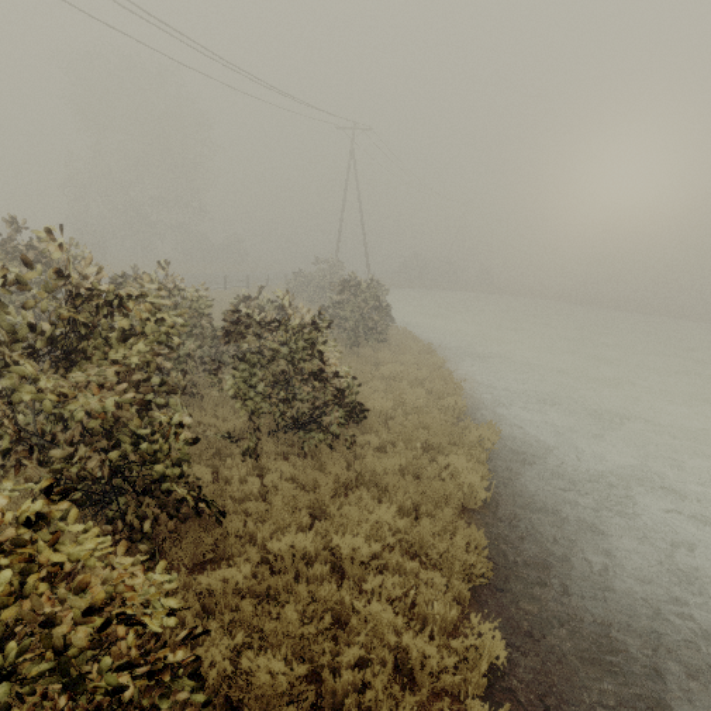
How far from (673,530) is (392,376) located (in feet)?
26.1

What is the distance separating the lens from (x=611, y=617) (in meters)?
5.77

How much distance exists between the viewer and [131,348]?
5384 millimetres

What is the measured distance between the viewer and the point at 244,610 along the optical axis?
14.8 ft

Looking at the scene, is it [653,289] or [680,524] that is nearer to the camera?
[680,524]

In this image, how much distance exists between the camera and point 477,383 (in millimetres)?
15953

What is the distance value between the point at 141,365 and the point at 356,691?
4178 millimetres

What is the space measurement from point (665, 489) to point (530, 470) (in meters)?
2.95

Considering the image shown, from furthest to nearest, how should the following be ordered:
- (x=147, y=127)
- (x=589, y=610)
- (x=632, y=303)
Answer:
(x=632, y=303)
(x=147, y=127)
(x=589, y=610)

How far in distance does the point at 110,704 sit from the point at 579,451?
11.0 meters

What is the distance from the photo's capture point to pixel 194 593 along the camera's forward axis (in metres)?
5.14

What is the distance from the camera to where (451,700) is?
4346 mm

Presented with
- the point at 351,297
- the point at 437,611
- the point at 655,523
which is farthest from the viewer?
the point at 351,297

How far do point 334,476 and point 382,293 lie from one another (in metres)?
16.0

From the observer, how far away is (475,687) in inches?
173

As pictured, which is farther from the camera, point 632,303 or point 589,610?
point 632,303

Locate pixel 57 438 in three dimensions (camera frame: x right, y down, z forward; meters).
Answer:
(-3.59, 1.01, 5.30)

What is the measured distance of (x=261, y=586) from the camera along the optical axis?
509 cm

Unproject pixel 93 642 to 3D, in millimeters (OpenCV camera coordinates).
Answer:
(-1323, 1454, 2181)

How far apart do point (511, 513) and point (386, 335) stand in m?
12.0

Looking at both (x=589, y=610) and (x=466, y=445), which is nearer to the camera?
(x=589, y=610)
